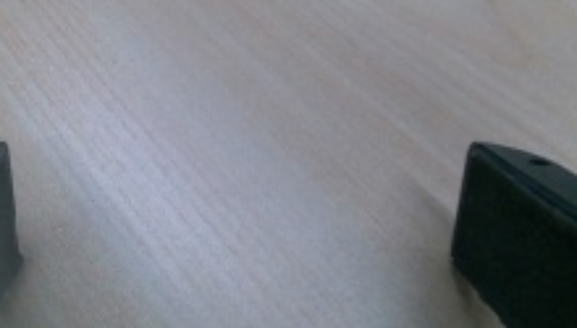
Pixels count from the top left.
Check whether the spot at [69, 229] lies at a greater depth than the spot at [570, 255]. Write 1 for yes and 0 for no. 1
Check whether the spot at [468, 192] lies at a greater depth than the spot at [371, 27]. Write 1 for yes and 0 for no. 0
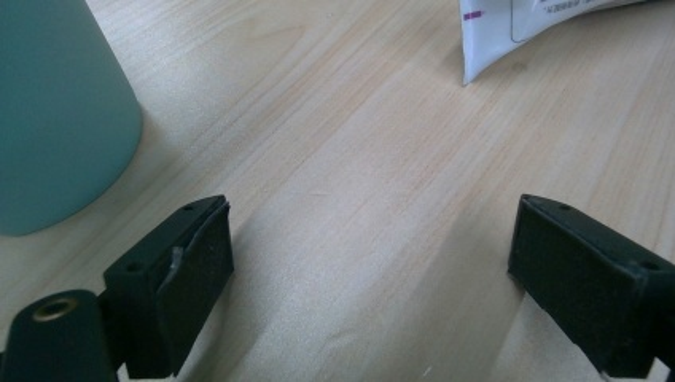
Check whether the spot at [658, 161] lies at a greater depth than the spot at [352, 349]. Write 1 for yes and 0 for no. 1
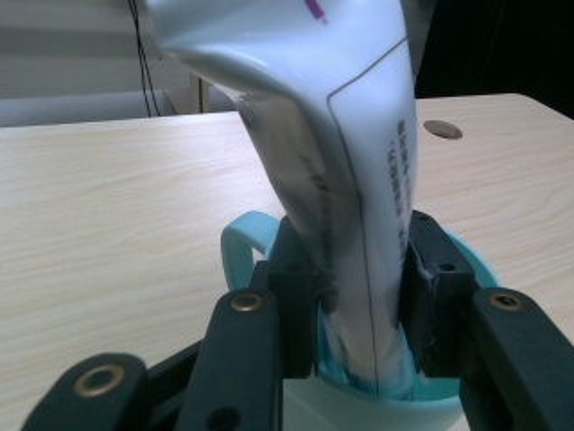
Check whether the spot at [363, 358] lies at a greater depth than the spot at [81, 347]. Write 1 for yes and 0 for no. 0
